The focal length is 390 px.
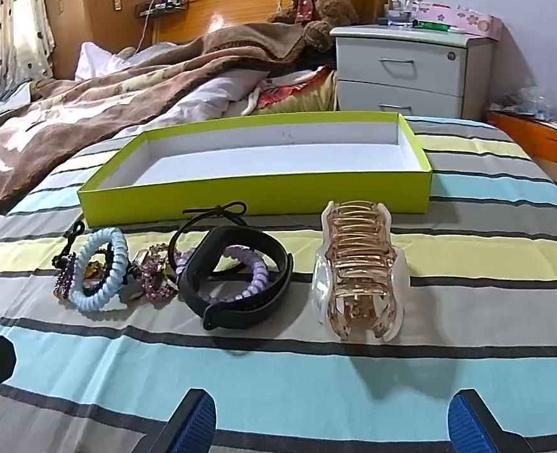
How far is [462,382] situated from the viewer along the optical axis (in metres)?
0.148

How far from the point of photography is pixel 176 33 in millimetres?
2011

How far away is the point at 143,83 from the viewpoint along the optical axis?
1219 mm

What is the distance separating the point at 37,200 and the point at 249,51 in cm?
88.1

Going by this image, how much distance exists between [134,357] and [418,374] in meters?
0.140

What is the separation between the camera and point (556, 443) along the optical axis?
0.111 metres

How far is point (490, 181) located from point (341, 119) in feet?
0.524

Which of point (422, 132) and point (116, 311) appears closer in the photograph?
point (116, 311)

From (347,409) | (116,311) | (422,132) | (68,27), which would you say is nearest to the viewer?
(347,409)

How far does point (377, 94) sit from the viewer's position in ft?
3.513

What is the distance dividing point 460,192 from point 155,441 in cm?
28.8

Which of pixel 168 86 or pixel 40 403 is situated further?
pixel 168 86

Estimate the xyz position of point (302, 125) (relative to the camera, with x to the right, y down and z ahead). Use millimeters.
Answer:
(23, -105, 397)

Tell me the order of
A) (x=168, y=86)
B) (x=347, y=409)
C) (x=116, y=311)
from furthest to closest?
(x=168, y=86) > (x=116, y=311) > (x=347, y=409)

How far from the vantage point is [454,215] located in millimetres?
264

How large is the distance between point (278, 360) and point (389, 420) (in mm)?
59

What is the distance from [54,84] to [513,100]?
2.117 m

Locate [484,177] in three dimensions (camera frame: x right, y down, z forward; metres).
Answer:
(0.180, -0.049, 0.312)

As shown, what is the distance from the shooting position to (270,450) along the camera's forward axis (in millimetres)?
134

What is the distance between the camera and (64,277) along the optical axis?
0.784 feet

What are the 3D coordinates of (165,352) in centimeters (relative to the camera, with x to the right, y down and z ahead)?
(-5.9, 6.1, 18.4)

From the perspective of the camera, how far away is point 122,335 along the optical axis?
0.648ft

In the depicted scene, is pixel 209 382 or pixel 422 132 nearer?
pixel 209 382
